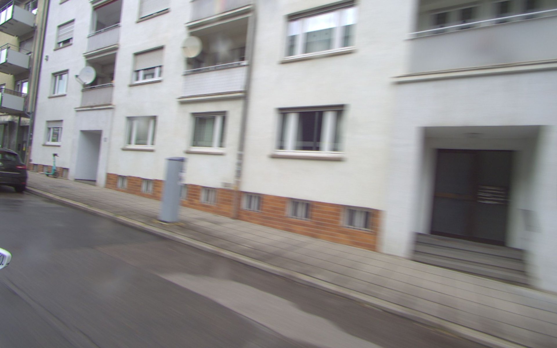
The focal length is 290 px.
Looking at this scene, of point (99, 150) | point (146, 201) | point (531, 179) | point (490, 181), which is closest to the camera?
point (531, 179)

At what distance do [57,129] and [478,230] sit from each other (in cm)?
2042

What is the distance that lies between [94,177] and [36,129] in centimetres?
623

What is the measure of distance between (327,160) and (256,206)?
307 centimetres

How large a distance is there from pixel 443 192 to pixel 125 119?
12.7 metres

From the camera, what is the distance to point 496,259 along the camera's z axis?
5.96m

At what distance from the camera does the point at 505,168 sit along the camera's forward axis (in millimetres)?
6720

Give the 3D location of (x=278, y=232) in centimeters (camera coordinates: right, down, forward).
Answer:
(-5, 136, 805)

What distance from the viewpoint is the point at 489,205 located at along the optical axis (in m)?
6.86

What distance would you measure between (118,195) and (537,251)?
42.8 ft

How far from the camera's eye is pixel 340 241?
7.30 metres

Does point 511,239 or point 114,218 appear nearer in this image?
point 511,239

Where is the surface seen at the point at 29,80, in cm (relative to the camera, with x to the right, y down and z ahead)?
(-1633, -639, 1871)

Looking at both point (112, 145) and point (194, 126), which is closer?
point (194, 126)

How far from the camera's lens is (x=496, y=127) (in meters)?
5.79

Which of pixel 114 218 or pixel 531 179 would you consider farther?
pixel 114 218

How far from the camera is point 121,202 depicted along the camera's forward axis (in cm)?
1008

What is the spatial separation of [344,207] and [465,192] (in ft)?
9.80

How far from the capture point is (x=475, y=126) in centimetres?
596

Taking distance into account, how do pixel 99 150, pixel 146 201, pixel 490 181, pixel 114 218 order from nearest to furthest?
1. pixel 490 181
2. pixel 114 218
3. pixel 146 201
4. pixel 99 150

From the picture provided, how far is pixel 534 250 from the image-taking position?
18.3 ft

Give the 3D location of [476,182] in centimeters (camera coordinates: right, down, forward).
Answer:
(484, 1, 705)

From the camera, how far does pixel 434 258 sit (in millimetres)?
6307
